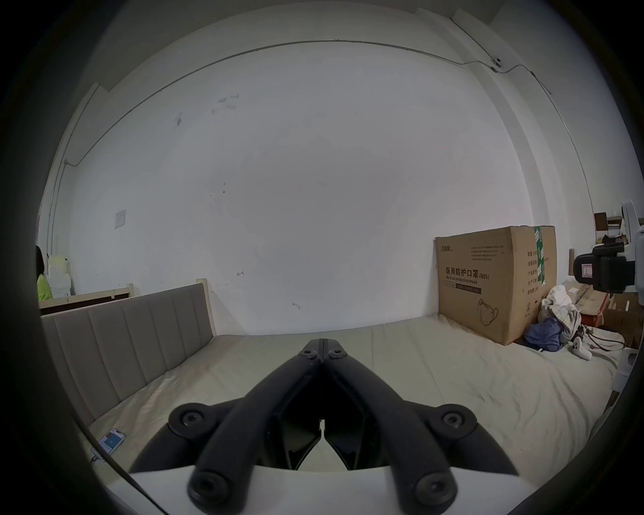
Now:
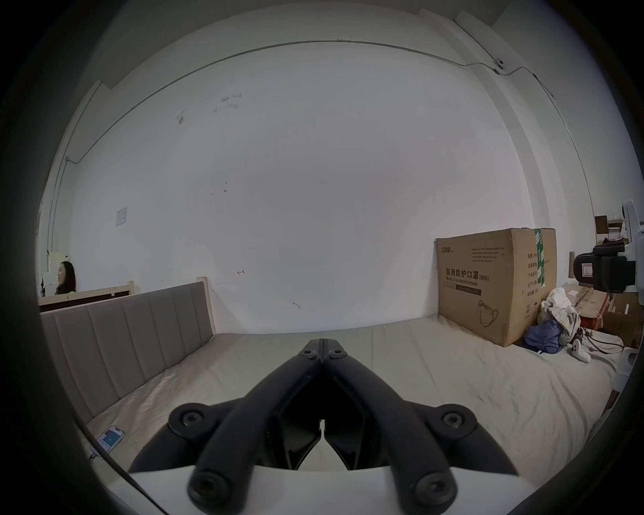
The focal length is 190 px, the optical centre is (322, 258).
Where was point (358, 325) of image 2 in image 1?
[358, 325]
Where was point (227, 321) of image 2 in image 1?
[227, 323]
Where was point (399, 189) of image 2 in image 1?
[398, 188]
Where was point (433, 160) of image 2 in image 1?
[432, 159]
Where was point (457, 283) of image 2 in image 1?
[457, 281]
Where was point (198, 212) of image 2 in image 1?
[197, 214]
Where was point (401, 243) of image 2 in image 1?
[401, 243]
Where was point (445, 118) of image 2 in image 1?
[443, 117]
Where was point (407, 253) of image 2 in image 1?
[406, 252]
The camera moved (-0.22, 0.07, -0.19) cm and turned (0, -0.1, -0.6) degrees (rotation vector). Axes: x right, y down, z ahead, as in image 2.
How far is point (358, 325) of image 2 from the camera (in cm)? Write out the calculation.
In image 1: (358, 325)
Lens distortion: small
With the camera's turn undone = (358, 325) rotated by (0, 0.1, 0.6) degrees = (358, 325)
Shift in x = 358 - 358 = 0 px, too small to triangulate
Depth ≈ 111.2 cm
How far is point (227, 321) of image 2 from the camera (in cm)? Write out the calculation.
In image 1: (227, 323)
Lens distortion: too large to triangulate
Depth ≈ 111.3 cm
